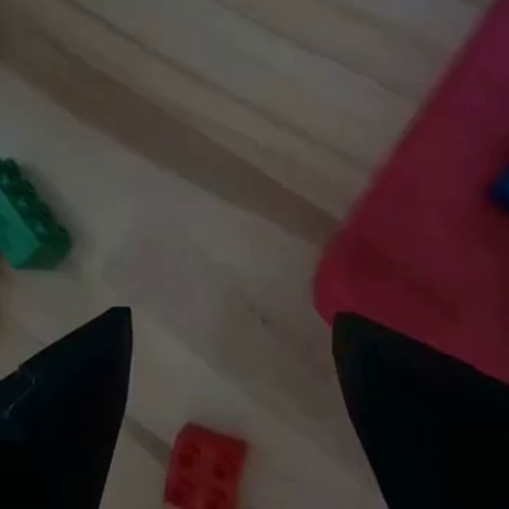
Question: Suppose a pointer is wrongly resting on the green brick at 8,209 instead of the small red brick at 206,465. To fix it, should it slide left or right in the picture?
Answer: right

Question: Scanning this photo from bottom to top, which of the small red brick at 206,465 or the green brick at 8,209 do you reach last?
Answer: the green brick

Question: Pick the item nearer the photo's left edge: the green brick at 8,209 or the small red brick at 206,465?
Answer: the green brick

